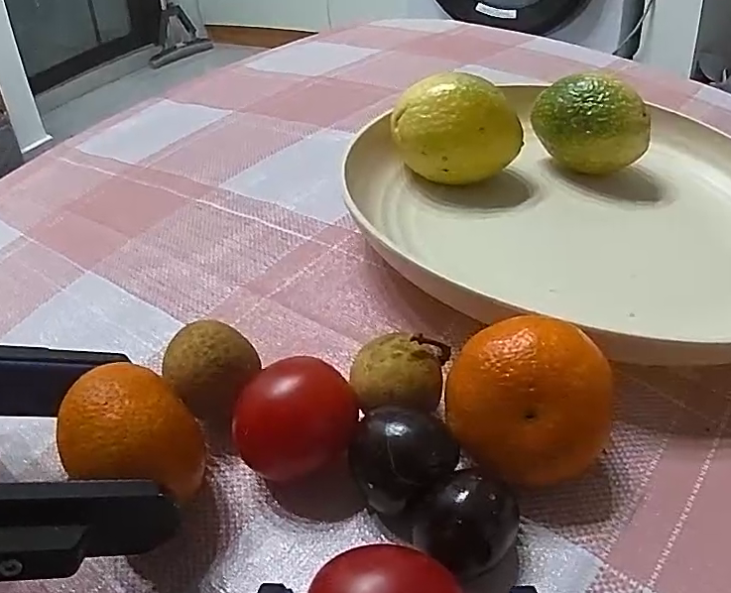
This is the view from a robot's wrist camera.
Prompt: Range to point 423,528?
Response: 12.9cm

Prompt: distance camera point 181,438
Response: 13.9cm

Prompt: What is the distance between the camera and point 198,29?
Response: 292.5cm

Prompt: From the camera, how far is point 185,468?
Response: 14.0cm

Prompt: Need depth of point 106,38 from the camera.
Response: 260.2cm

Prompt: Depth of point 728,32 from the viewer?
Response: 173.8cm

